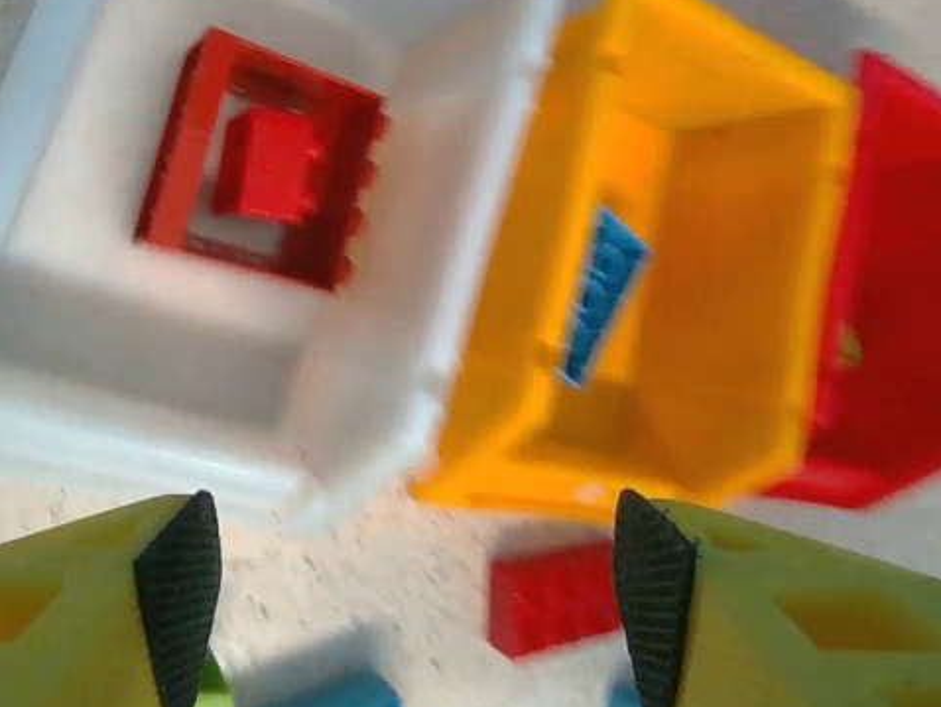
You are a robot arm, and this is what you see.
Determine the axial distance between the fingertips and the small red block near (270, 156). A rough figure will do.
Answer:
0.14 m
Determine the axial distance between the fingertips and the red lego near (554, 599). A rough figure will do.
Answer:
0.13 m
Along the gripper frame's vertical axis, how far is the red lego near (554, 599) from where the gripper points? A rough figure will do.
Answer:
down 0.18 m
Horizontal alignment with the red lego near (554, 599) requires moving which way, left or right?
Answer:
right
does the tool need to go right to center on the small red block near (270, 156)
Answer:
no
